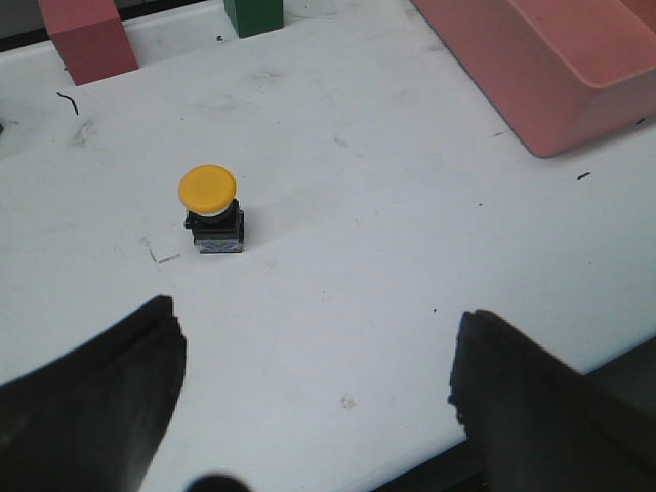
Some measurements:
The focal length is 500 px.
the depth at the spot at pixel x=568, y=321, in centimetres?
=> 38.0 centimetres
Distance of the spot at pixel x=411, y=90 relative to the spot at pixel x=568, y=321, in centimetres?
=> 24.9 centimetres
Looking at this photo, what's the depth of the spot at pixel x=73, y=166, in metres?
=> 0.428 metres
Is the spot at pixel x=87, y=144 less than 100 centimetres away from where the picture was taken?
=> Yep
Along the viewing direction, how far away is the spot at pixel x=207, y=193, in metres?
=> 0.333 metres
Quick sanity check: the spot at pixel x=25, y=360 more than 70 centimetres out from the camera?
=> Nope
